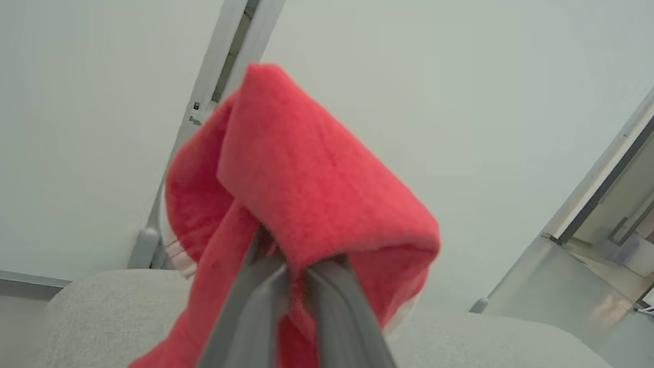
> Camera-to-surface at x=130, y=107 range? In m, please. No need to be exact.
0.59 metres.
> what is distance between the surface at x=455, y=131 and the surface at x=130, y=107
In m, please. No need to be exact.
0.63 metres.
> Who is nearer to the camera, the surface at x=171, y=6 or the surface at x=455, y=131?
The surface at x=171, y=6.
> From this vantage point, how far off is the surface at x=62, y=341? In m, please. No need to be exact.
0.33 metres.
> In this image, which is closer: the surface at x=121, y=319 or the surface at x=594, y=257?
The surface at x=121, y=319.
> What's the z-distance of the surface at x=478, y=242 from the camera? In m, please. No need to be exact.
0.99 metres.
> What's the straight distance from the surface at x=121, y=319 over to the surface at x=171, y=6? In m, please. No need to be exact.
0.46 metres.
